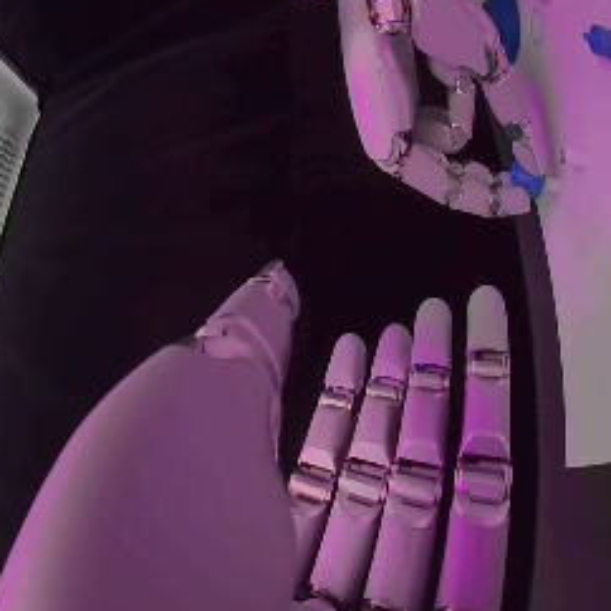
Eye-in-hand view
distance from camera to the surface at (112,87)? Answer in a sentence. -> Relative to the camera, the surface at (112,87) sits at a depth of 113.2 centimetres.
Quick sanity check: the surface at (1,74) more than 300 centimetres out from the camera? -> no
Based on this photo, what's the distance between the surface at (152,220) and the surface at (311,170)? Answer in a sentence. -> The direct distance between the surface at (152,220) and the surface at (311,170) works out to 42.6 centimetres.
